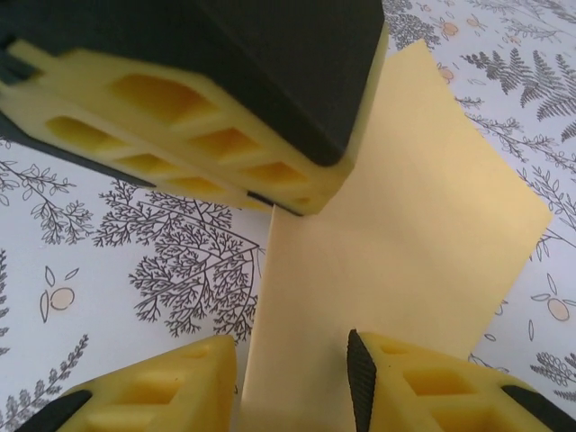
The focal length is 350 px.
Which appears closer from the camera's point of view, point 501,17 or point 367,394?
point 367,394

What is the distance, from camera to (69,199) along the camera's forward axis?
0.13 meters

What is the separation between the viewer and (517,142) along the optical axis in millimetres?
196

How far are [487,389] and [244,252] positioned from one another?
0.09 meters

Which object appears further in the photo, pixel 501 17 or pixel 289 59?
pixel 501 17

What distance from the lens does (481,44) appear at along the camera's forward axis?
0.809 ft

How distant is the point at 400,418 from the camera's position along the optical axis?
0.06m

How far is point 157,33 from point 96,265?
0.370ft

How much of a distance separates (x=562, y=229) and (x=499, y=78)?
0.371ft

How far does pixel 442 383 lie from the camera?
0.07 metres

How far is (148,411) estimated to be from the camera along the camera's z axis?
57 mm

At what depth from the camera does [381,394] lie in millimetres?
68

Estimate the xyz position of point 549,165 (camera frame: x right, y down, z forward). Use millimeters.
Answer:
(142, -28, 191)

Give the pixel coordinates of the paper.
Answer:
(405,225)

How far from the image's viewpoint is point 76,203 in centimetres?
13.2

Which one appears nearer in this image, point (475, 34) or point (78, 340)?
point (78, 340)

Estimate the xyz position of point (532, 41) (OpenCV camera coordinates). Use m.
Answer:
(0.182, -0.131, 0.262)

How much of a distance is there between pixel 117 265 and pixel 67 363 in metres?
0.03
